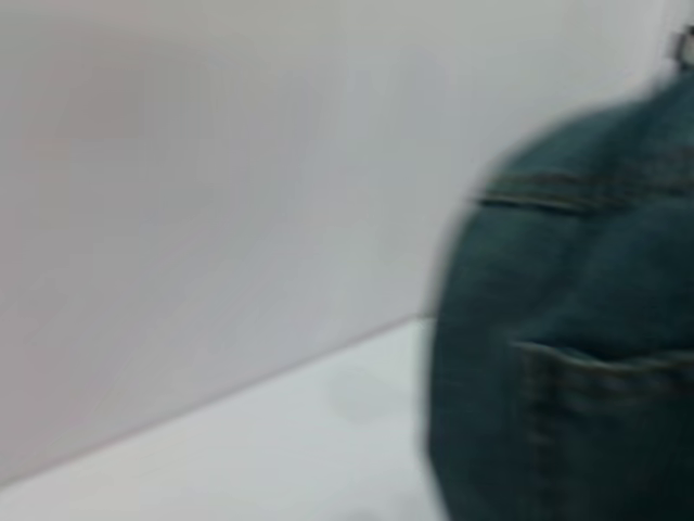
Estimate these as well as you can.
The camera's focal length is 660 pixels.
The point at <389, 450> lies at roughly 440 mm from the camera.
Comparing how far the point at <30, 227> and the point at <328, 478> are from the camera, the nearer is the point at <30, 227>.
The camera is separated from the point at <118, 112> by 308 mm.
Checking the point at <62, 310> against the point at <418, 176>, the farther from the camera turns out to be the point at <418, 176>.
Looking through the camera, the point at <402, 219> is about 543 mm away.
